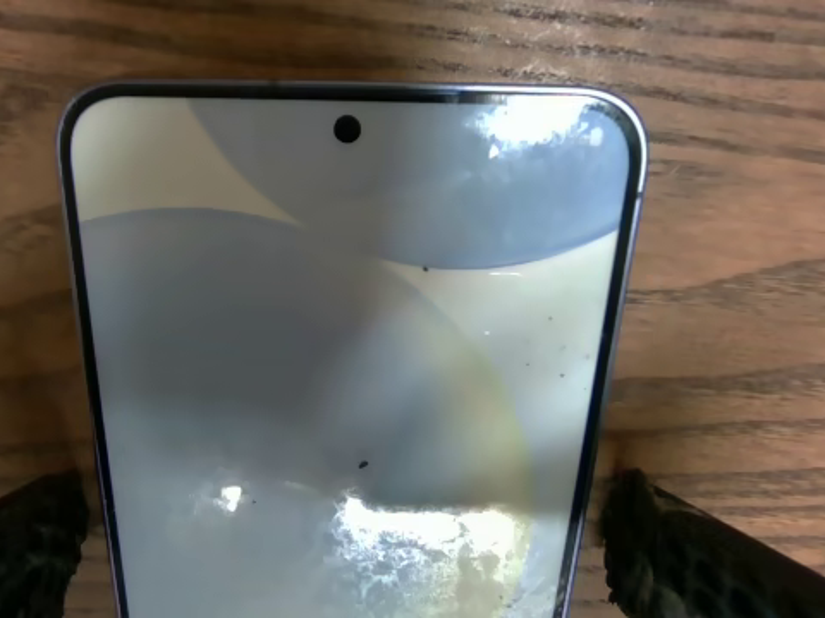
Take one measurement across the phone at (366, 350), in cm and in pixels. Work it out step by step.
Physical size: about 7.6 cm
Endpoints: (83, 350), (612, 350)
Size in the image = 612 - 83 = 529 px
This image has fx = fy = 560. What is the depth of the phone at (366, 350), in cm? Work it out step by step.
Distance from the camera = focal length * physical size / size in the image = 560 * 7.6 / 529 = 8.0 cm
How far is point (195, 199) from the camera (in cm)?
7.4
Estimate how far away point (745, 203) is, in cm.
8.0
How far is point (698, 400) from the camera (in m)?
0.089
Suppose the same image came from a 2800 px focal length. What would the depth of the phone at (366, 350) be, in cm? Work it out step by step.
Distance from the camera = focal length * physical size / size in the image = 2800 * 7.6 / 529 = 40.2 cm
